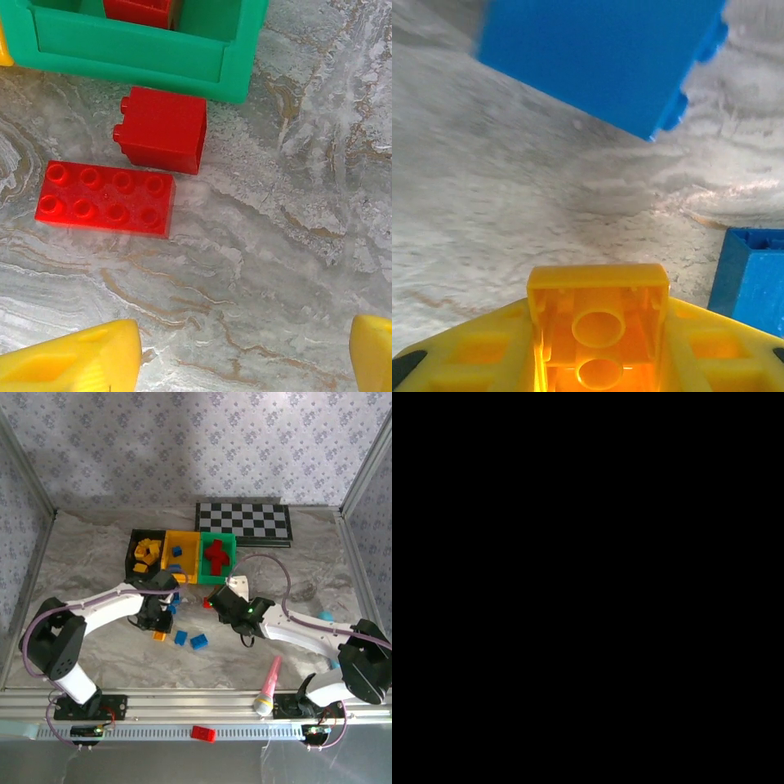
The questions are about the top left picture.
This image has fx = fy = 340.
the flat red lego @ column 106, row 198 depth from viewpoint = 16.7 cm
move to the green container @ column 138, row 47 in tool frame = Left by 5.2 cm; up by 7.3 cm; forward by 11.4 cm
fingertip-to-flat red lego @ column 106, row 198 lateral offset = Left by 6.8 cm
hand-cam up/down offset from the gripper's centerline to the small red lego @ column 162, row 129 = Up by 3.6 cm
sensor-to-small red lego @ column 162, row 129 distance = 16.7 cm
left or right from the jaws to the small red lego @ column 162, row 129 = Left
